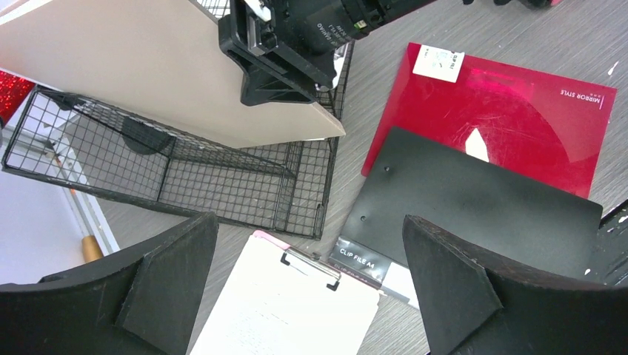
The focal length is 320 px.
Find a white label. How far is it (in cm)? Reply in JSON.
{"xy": [439, 62], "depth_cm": 53.4}
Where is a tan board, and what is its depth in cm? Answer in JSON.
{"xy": [125, 52], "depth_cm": 25.4}
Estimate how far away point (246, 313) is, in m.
0.486
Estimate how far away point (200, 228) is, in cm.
12.7
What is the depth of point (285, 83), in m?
0.246
